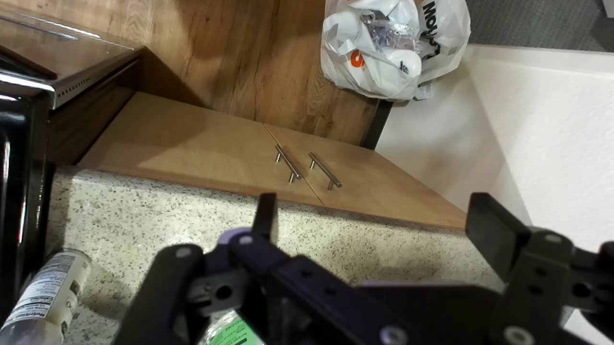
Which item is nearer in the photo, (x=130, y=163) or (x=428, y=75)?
(x=130, y=163)

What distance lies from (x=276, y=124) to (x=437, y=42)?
559mm

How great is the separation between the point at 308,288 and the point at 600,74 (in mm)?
871

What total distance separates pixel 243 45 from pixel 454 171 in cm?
72.1

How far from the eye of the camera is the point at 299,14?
1.094m

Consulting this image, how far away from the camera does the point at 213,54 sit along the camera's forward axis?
1.048 metres

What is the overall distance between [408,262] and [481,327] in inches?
23.34

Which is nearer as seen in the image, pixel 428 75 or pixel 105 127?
pixel 105 127

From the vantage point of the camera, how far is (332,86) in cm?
123.1

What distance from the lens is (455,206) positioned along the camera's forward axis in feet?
3.078

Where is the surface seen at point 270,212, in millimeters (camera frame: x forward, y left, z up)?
(138, 15, -15)

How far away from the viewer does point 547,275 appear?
9.2 centimetres

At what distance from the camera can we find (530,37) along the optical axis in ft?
4.644

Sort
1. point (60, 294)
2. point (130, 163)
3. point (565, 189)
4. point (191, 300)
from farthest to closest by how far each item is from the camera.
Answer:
point (565, 189), point (130, 163), point (60, 294), point (191, 300)

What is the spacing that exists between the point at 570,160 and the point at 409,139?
51.9 centimetres

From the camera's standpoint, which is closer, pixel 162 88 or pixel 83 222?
pixel 83 222

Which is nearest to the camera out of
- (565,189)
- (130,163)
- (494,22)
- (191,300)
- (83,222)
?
(191,300)

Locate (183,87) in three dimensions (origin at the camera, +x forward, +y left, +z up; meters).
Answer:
(1.052, 0.373, 0.256)

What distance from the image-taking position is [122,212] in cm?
42.6

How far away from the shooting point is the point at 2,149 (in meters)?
0.319

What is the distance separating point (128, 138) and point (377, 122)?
929 millimetres

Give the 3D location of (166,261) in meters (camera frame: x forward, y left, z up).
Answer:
(0.103, 0.042, -0.026)

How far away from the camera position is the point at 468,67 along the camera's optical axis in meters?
1.016
